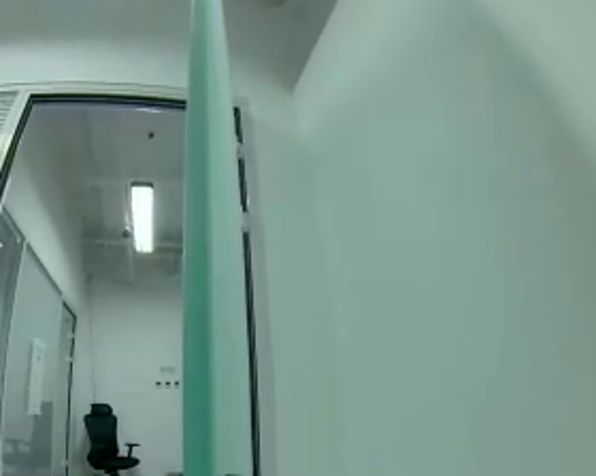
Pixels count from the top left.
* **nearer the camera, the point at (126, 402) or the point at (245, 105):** The point at (245, 105).
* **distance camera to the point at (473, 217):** 0.6 m.
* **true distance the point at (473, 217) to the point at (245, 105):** 1.0 m.
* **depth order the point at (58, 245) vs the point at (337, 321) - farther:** The point at (58, 245).
